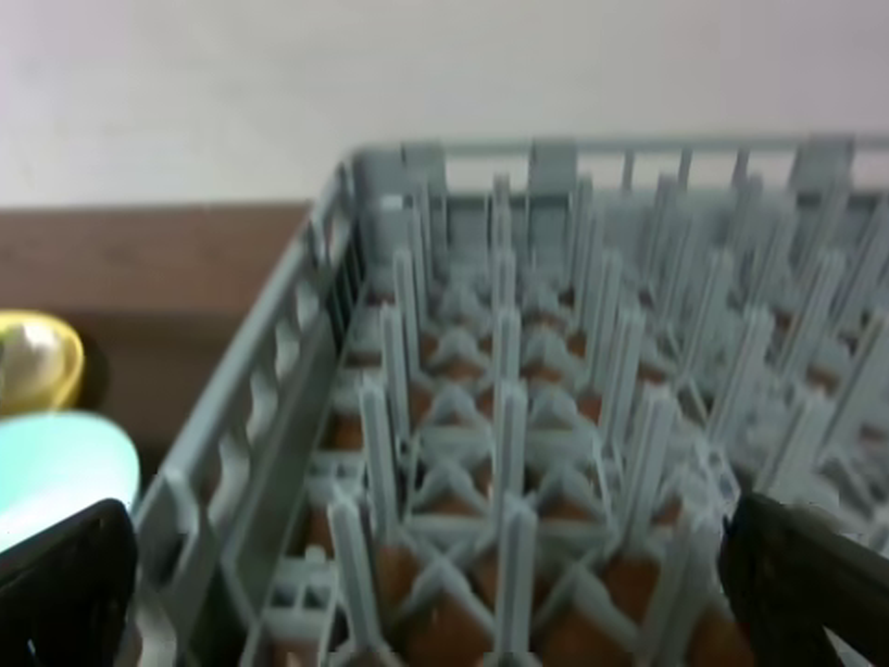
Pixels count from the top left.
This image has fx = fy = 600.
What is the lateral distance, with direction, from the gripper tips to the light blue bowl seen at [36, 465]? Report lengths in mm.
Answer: Left: 183 mm
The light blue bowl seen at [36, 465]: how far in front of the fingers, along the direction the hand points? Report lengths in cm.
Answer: Approximately 15.8 cm
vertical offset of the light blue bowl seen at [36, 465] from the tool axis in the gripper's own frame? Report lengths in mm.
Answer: Down: 105 mm
